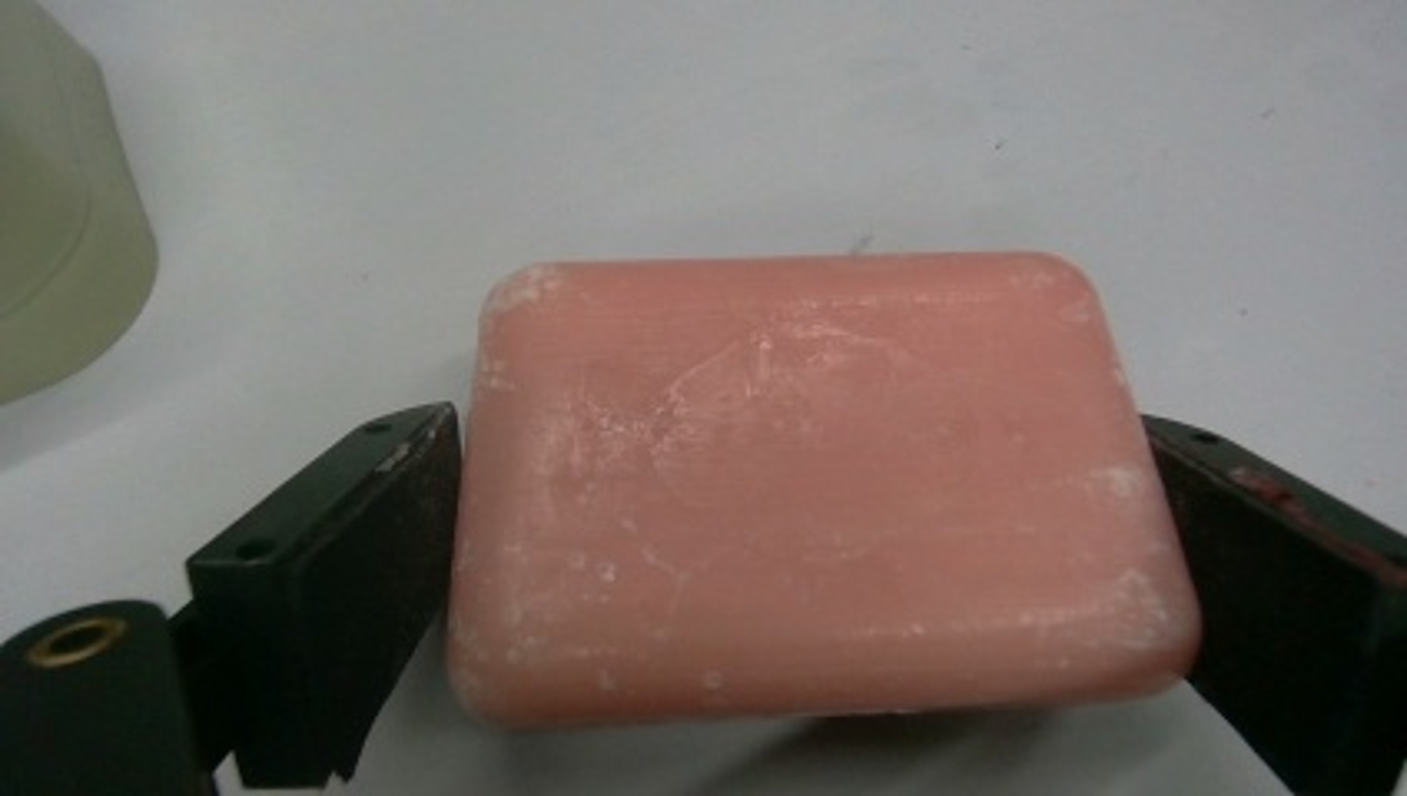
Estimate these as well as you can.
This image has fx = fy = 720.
Edge to edge, how wide is the bar?
[1] 0.10 metres [2] 0.07 metres [3] 0.05 metres [4] 0.03 metres
3
how long the bar in real life
[1] 0.12 metres [2] 0.07 metres [3] 0.22 metres
2
